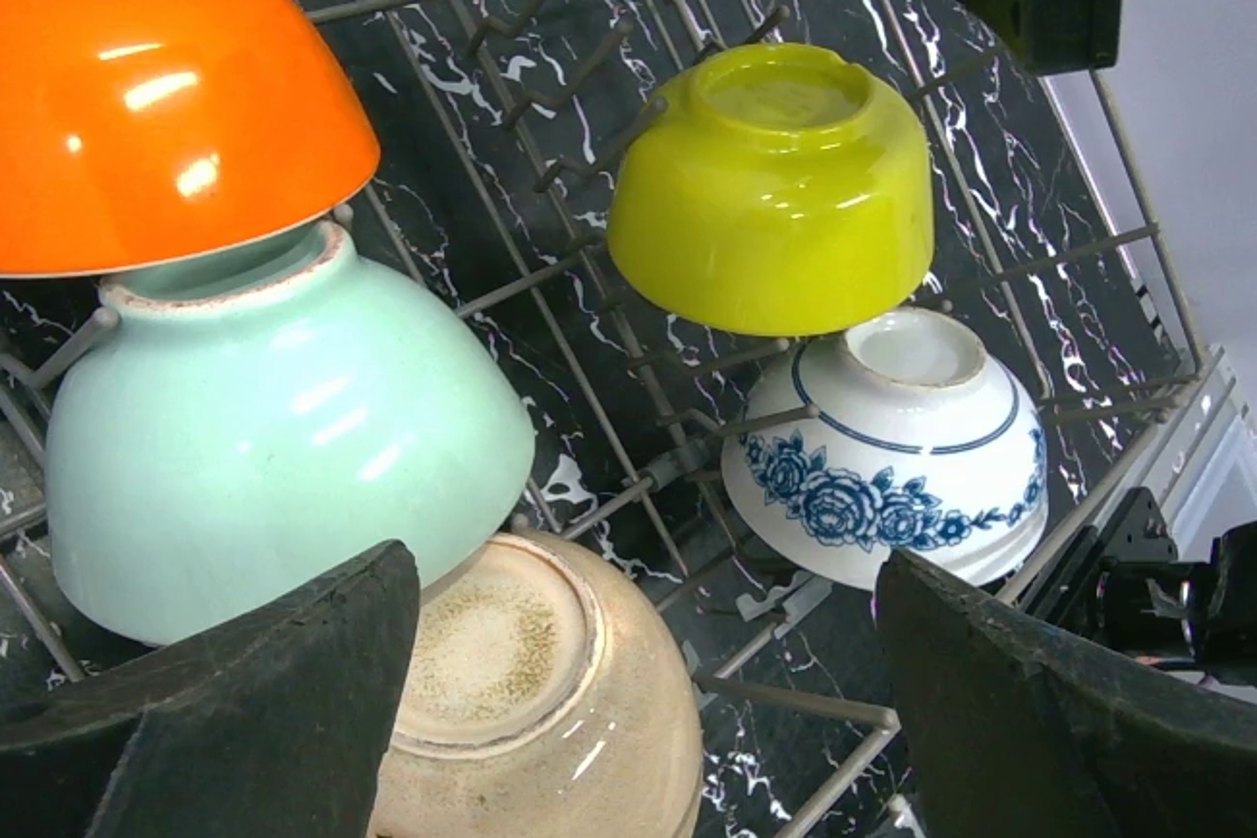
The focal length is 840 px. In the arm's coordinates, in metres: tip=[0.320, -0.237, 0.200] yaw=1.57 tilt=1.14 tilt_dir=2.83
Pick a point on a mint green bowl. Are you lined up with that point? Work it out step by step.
Mint green bowl: at (288, 427)
Spot straight below the gripper: (493, 570)
Offset right in the image ≈ -0.051 m
Offset up in the image ≈ 0.028 m
Image right, in the arm's axes = (cos(yaw), sin(yaw)) = (cos(1.57), sin(1.57)) = (0.001, 1.000)
Image up, in the arm's axes = (-sin(yaw), cos(yaw)) = (-1.000, 0.001)
Move = offset right · image right + offset up · image up = -0.051 · (0.001, 1.000) + 0.028 · (-1.000, 0.001) = (-0.028, -0.051) m
New position = tip + move = (0.320, -0.237) + (-0.028, -0.051) = (0.292, -0.288) m
Distance to move = √((-0.028)² + (-0.051)²) = 0.058 m
Lined up (within 0.02 m)? 0.058 ≥ 0.02, so no
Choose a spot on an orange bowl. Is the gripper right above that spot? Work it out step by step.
Orange bowl: at (107, 132)
Spot straight below the gripper: (493, 570)
Offset right in the image ≈ -0.089 m
Offset up in the image ≈ 0.085 m
Image right, in the arm's axes = (cos(yaw), sin(yaw)) = (cos(1.57), sin(1.57)) = (0.001, 1.000)
Image up, in the arm's axes = (-sin(yaw), cos(yaw)) = (-1.000, 0.001)
Move = offset right · image right + offset up · image up = -0.089 · (0.001, 1.000) + 0.085 · (-1.000, 0.001) = (-0.085, -0.089) m
New position = tip + move = (0.320, -0.237) + (-0.085, -0.089) = (0.235, -0.326) m
Distance to move = √((-0.085)² + (-0.089)²) = 0.123 m
Lined up (within 0.02 m)? 0.123 ≥ 0.02, so no
